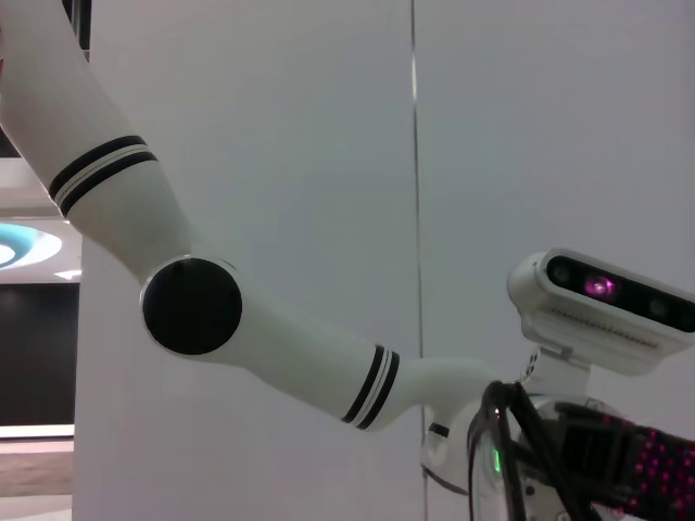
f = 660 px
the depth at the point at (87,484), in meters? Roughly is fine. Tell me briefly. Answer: The point at (87,484) is at a depth of 0.72 meters.
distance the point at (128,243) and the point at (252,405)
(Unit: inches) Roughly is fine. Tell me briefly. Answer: The distance separating the point at (128,243) and the point at (252,405) is roughly 14 inches.
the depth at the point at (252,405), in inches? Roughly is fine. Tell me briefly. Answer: The point at (252,405) is at a depth of 29 inches.
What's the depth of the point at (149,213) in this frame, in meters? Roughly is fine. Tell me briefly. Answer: From the viewpoint of this photo, the point at (149,213) is 0.42 meters away.
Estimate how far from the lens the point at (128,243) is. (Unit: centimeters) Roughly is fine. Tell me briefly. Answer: Relative to the camera, the point at (128,243) sits at a depth of 42 centimeters.
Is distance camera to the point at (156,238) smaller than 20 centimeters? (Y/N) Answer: N
